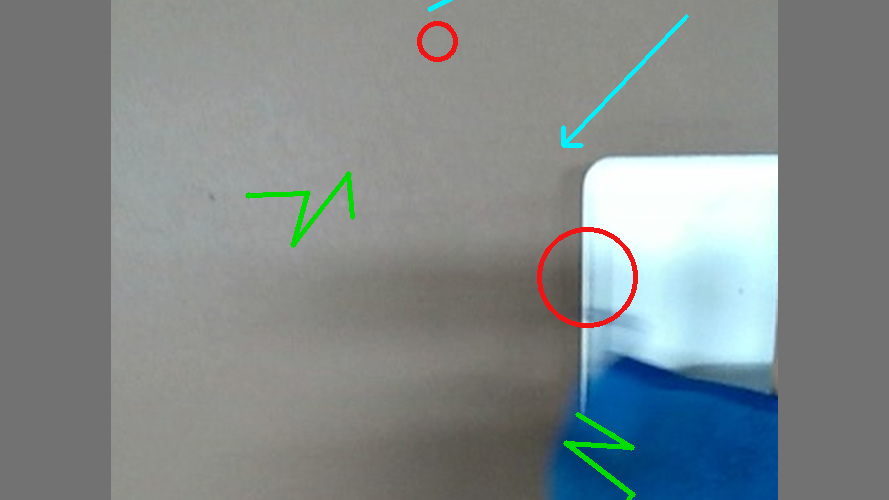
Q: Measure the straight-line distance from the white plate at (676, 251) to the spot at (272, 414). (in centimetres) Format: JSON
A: {"result_cm": 18.9}
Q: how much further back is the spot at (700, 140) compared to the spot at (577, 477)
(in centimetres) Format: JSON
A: {"result_cm": 5.0}
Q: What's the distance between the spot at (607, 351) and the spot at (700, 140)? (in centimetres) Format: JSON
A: {"result_cm": 9.9}
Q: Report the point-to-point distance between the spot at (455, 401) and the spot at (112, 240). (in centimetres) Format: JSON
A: {"result_cm": 16.5}
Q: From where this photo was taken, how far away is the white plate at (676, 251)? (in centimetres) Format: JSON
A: {"result_cm": 36.6}
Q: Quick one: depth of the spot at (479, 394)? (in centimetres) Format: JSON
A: {"result_cm": 37.1}
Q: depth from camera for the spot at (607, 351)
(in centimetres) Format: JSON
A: {"result_cm": 36.6}
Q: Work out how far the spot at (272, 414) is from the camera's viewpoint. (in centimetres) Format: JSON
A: {"result_cm": 36.5}
